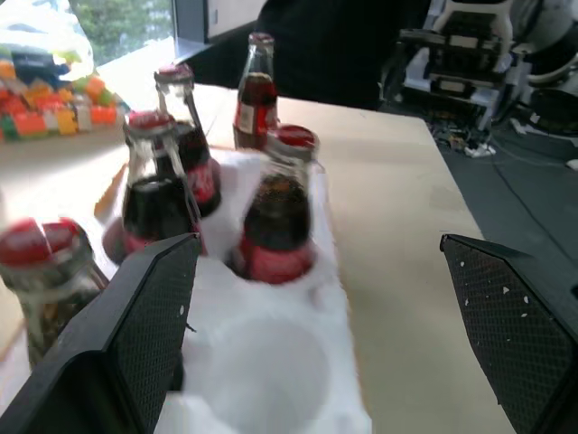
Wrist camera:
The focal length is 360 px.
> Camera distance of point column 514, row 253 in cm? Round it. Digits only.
8
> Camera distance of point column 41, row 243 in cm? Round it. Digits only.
13
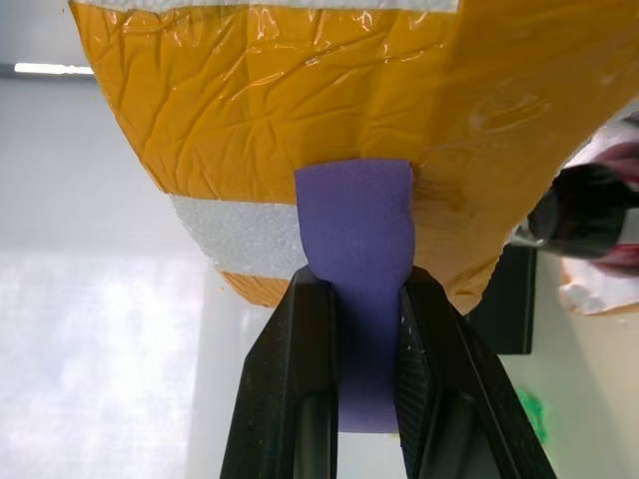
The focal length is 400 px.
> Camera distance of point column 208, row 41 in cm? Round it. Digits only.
7
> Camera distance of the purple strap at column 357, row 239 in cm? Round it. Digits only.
8
